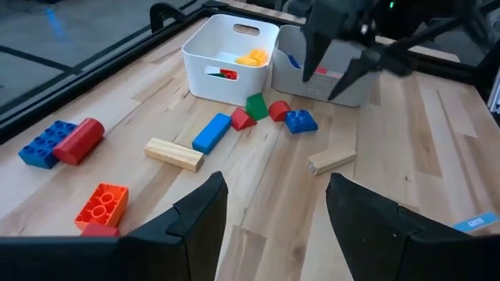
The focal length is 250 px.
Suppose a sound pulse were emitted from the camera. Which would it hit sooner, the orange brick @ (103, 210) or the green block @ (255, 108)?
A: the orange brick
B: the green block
A

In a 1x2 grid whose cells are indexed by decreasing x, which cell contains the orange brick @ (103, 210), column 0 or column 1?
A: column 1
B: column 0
A

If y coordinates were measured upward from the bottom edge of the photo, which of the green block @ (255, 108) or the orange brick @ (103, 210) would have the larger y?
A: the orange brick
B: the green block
B

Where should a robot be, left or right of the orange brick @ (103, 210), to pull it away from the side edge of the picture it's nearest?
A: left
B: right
B

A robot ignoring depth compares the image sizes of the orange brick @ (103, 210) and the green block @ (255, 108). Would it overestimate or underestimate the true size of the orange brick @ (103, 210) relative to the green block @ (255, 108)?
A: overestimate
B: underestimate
A

